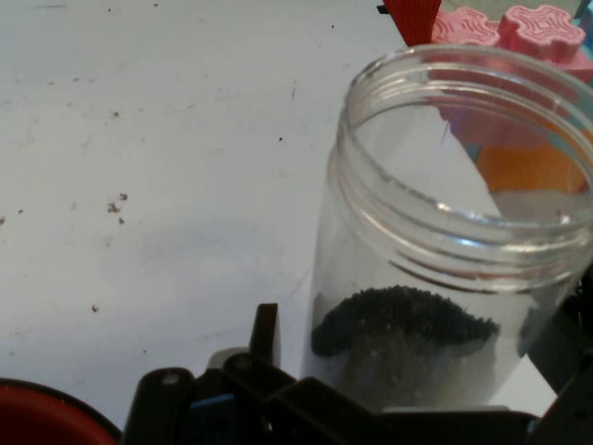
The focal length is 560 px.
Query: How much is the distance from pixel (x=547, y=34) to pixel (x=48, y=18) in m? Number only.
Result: 0.756
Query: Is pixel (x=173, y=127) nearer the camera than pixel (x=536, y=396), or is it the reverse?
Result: pixel (x=536, y=396)
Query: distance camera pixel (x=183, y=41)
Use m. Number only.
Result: 0.474
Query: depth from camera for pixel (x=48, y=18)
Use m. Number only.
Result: 0.489
